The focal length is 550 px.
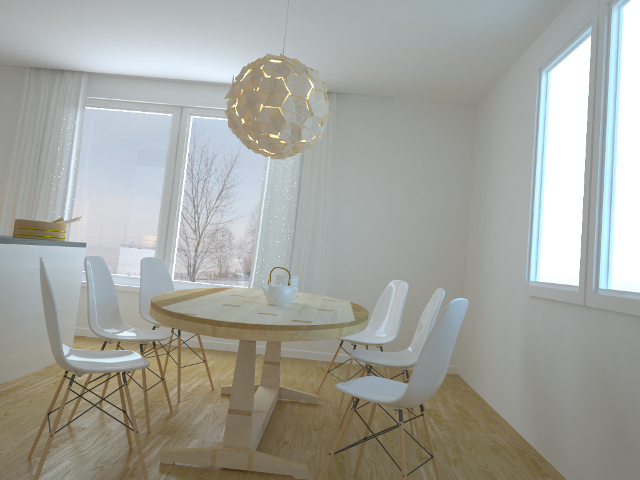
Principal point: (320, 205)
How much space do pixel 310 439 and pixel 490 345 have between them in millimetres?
1953

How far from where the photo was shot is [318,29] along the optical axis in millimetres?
4132

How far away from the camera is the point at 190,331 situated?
7.36 ft

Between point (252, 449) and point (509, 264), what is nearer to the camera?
point (252, 449)

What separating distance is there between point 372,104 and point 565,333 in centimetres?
332

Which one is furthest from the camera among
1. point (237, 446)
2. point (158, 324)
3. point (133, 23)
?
point (133, 23)

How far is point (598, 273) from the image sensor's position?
2.64 m

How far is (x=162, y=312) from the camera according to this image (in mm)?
2416

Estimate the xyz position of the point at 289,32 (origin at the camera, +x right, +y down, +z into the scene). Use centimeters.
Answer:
(-24, -132, 425)

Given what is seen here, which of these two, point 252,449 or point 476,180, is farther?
point 476,180

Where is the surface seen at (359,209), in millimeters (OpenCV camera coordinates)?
(397, 40, 5627)

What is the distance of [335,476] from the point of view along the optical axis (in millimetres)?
2595

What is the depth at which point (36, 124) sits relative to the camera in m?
5.75

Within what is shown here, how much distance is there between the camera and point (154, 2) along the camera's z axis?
155 inches

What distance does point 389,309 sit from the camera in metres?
4.09

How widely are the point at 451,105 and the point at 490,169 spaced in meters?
1.06

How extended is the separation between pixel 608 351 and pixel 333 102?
377cm

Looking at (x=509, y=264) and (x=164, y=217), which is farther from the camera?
(x=164, y=217)

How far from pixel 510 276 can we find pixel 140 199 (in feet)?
12.4

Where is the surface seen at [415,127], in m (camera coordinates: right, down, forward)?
(0.98, -0.80, 5.69)

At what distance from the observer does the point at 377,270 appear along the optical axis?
18.2 ft

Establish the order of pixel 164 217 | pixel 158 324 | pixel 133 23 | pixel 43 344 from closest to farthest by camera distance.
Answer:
pixel 158 324 → pixel 43 344 → pixel 133 23 → pixel 164 217

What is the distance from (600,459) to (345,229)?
3.38 metres
